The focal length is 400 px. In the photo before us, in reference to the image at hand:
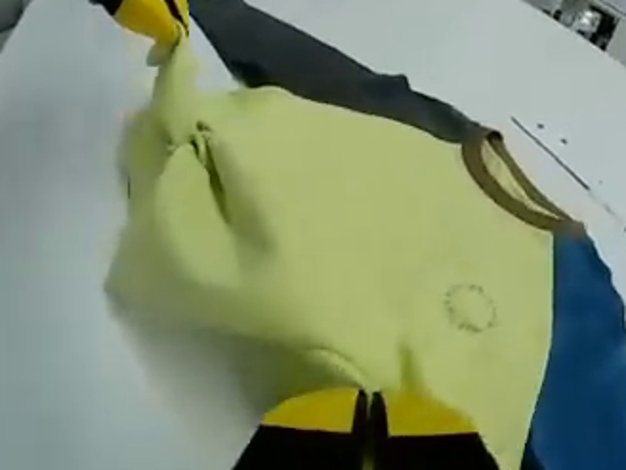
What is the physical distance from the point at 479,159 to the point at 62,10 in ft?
2.10

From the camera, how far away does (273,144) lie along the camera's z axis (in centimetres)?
29.2

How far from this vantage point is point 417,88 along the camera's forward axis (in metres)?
0.40

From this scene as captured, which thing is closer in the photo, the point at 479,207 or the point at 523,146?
the point at 479,207

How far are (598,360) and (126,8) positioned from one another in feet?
1.20

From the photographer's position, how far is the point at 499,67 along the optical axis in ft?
1.58

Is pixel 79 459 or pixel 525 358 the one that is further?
pixel 525 358

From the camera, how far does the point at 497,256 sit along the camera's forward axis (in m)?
0.25

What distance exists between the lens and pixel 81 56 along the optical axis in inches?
14.85

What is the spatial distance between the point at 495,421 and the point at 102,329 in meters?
0.21

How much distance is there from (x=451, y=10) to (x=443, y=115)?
44.2 centimetres

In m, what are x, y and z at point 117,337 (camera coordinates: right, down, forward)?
(-0.105, 0.055, 0.193)

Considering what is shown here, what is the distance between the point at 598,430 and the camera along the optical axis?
170mm

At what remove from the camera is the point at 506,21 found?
0.67 metres

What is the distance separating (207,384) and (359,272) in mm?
104

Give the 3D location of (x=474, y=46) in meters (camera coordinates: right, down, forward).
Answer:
(0.236, -0.280, 0.519)

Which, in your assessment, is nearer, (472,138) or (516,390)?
(516,390)

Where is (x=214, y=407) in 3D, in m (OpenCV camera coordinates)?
(-0.048, 0.083, 0.177)

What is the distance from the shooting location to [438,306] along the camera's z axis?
0.718 ft

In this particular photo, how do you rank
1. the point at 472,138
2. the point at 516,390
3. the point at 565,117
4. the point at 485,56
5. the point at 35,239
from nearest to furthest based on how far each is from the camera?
the point at 516,390 → the point at 35,239 → the point at 472,138 → the point at 565,117 → the point at 485,56

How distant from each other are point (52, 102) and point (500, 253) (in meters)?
0.41

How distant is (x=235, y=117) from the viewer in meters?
0.30

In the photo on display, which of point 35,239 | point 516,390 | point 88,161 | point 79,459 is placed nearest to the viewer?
point 79,459
